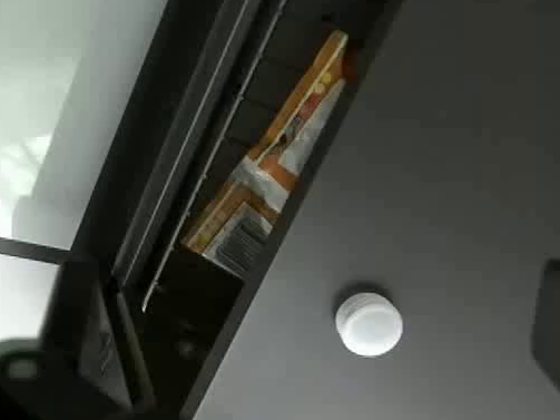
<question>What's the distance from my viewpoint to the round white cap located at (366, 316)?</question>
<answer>~0.341 m.</answer>
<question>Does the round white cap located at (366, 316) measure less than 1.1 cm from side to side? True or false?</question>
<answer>False.</answer>
